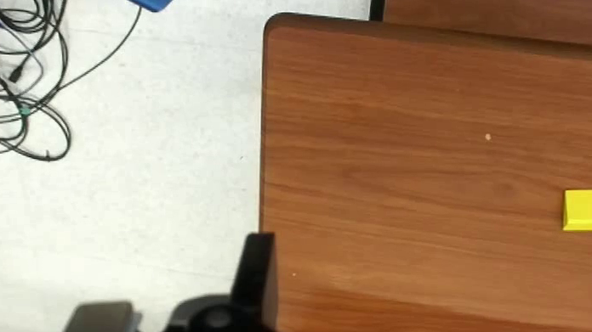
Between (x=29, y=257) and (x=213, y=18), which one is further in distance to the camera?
(x=29, y=257)

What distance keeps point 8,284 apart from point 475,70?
177.6cm

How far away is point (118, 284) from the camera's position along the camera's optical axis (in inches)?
70.90

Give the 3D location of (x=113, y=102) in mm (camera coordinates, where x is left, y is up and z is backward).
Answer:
(428, 150, -1520)

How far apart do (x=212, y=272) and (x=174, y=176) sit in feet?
0.99

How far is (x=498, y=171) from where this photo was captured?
1.720 ft

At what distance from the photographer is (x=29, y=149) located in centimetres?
163.9

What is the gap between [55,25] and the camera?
4.755 feet

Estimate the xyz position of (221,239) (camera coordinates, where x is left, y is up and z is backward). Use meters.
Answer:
(0.192, -0.191, -1.639)

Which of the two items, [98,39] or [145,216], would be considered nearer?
[98,39]

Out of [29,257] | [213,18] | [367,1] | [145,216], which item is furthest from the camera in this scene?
[29,257]

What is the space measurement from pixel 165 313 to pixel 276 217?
1.33 meters

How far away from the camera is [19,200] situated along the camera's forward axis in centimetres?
173.3

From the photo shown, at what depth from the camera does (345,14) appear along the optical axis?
1.29 meters

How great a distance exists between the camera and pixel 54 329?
1.96 metres

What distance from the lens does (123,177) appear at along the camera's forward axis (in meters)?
1.62

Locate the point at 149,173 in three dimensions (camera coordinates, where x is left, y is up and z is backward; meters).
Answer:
(0.364, -0.020, -1.592)

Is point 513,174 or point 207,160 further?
point 207,160

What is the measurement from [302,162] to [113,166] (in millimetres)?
1140

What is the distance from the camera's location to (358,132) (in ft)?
1.76

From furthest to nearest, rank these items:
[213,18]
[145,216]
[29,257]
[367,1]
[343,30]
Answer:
1. [29,257]
2. [145,216]
3. [213,18]
4. [367,1]
5. [343,30]

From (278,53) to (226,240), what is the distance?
116.2 cm

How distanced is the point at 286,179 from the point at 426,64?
0.17 meters
